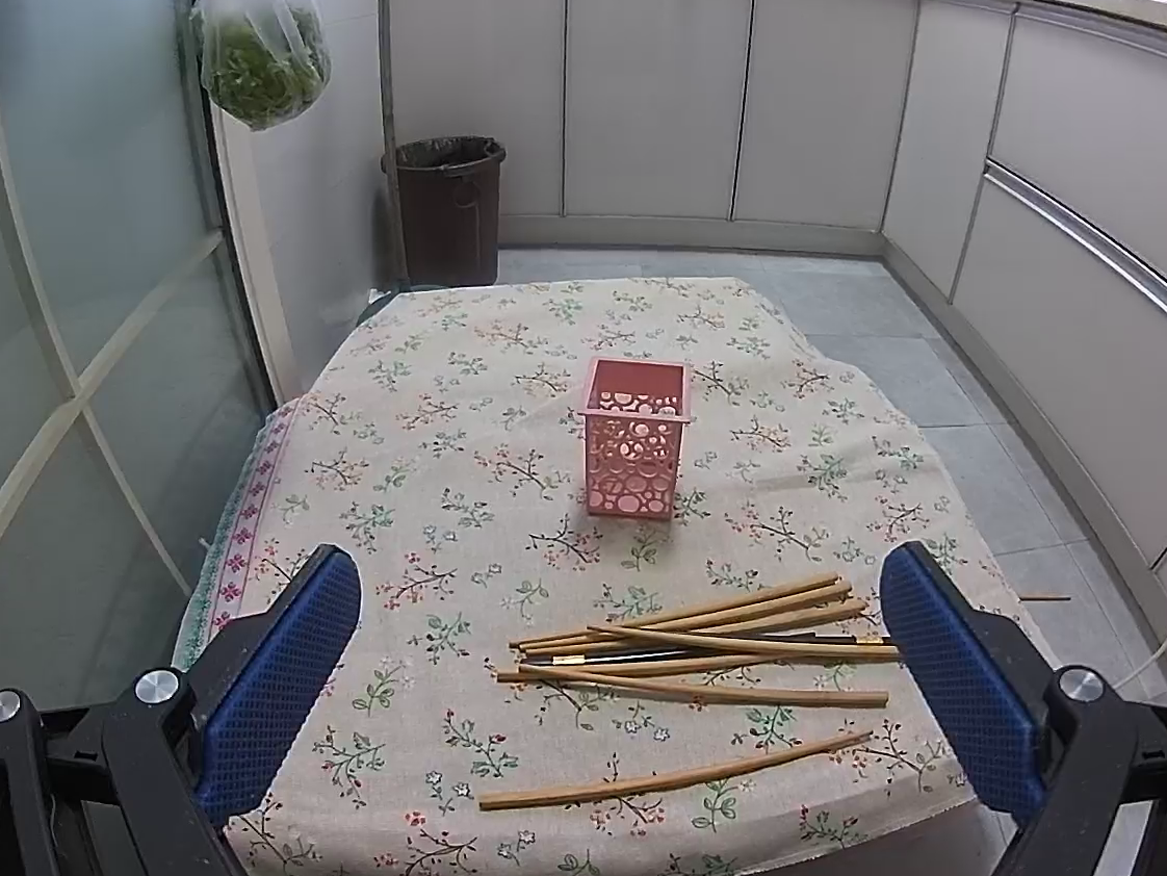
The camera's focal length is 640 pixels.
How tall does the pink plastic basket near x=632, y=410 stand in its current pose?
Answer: The pink plastic basket near x=632, y=410 rises 10.3 cm from the table.
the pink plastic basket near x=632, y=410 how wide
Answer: To fit around the pink plastic basket near x=632, y=410, the fingers should spread 7.1 cm.
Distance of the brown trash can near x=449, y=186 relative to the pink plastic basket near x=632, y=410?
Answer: Measured point to point, the pink plastic basket near x=632, y=410 and the brown trash can near x=449, y=186 are 86.0 cm apart.
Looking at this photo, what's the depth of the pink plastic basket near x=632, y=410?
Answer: From the viewpoint of this photo, the pink plastic basket near x=632, y=410 is 54.1 cm away.
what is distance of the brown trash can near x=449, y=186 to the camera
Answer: The z-distance from the camera to the brown trash can near x=449, y=186 is 121.2 cm.
